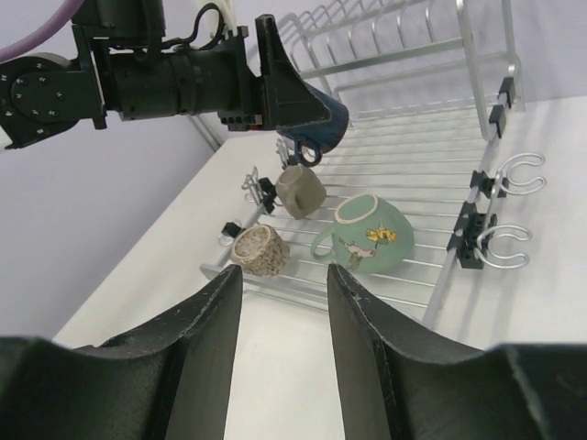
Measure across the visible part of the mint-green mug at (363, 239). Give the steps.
Physical size ≈ 8.2 cm
Opposite edges: (335, 218), (396, 263)
Size in pixels = √((396 - 335)² + (263 - 218)²) = 76 px
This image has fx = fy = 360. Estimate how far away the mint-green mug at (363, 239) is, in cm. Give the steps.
Depth = focal length × physical size / size in pixels = 360 × 8.2 / 76 = 38.8 cm
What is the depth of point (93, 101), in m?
0.28
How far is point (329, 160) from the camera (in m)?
0.68
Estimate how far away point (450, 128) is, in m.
0.57
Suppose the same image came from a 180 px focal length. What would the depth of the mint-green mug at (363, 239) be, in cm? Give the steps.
Depth = focal length × physical size / size in pixels = 180 × 8.2 / 76 = 19.4 cm
